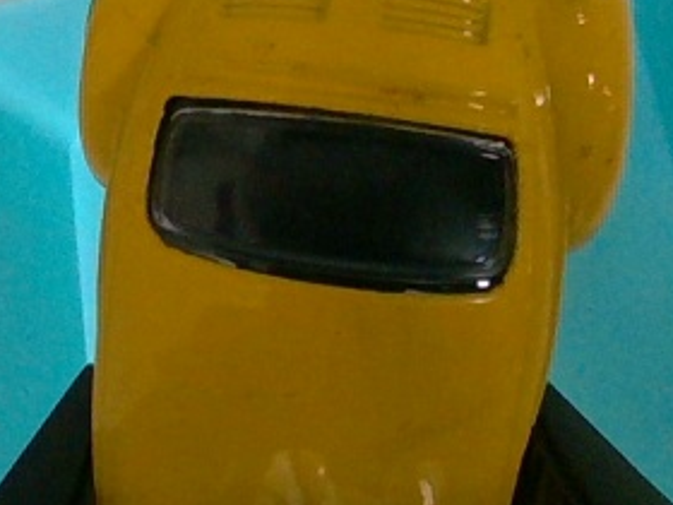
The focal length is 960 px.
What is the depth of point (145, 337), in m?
0.075
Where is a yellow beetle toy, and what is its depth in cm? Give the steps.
Location: (332, 301)
Edges: (102, 254), (566, 254)
Apparent size = 566 - 102 = 464 px
Physical size ≈ 3.6 cm
Depth = focal length × physical size / apparent size = 960 × 3.6 / 464 = 7.4 cm
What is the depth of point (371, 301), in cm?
7.1
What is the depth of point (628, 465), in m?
0.075
